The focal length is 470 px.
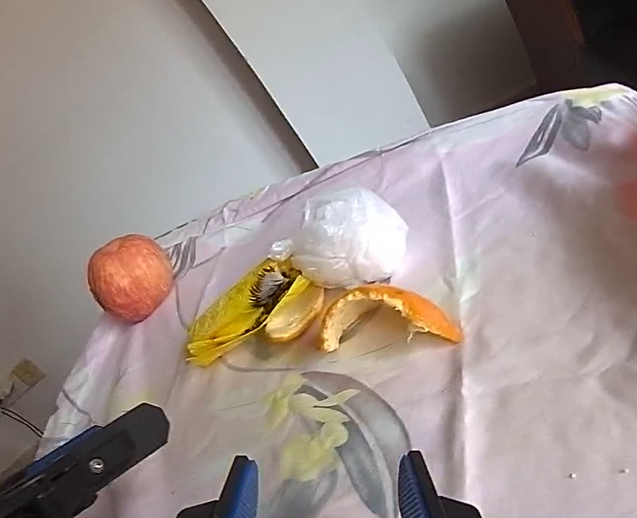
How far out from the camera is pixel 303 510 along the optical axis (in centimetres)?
18.2

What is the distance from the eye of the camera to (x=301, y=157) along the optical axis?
113.6 centimetres

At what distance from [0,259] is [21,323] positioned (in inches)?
8.30

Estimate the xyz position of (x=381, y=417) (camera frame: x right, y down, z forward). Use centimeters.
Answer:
(2.9, 7.2, 20.2)

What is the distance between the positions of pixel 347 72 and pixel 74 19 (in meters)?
0.632

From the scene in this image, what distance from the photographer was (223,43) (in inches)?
38.05

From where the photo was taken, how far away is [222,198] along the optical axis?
1.144 meters

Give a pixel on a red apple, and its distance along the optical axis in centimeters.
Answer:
(130, 277), 39.2 centimeters

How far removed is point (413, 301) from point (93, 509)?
24.7 cm

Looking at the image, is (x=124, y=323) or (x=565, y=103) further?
(x=124, y=323)

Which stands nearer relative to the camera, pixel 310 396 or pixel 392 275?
pixel 310 396

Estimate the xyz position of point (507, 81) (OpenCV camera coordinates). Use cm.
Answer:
(56.1, -56.5, 126.8)

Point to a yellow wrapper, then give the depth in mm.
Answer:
(235,313), 286 mm

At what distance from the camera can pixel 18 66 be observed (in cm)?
85.8

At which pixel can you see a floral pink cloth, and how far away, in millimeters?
(549, 377), 169 millimeters

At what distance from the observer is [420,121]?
1036mm

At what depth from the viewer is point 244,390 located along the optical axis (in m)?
0.267

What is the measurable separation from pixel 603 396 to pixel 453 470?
0.218ft

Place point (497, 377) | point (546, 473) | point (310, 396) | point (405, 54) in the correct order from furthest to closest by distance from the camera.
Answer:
point (405, 54)
point (310, 396)
point (497, 377)
point (546, 473)

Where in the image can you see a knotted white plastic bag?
(354, 237)

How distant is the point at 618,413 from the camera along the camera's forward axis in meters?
0.140
